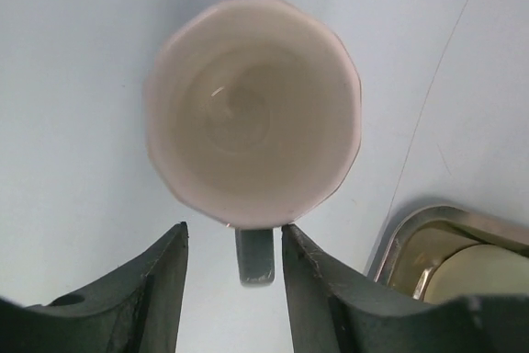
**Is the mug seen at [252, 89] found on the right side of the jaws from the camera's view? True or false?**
true

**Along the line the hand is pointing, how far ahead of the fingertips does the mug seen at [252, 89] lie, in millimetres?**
110 millimetres more.

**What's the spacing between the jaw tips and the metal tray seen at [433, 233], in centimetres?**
It's 18.3 centimetres.

